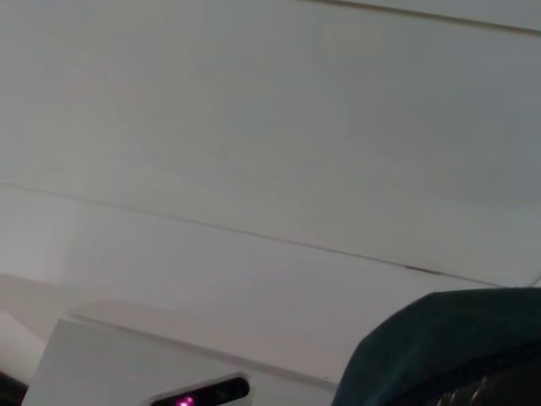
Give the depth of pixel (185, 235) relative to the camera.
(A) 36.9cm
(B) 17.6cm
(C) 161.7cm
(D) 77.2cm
D
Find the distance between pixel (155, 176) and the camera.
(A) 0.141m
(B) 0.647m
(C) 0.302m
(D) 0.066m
B
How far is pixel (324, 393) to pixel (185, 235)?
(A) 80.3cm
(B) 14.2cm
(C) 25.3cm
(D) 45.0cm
A
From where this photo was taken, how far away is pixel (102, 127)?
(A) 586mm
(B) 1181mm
A
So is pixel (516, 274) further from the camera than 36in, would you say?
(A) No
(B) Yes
A
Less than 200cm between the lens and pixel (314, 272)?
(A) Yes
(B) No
A
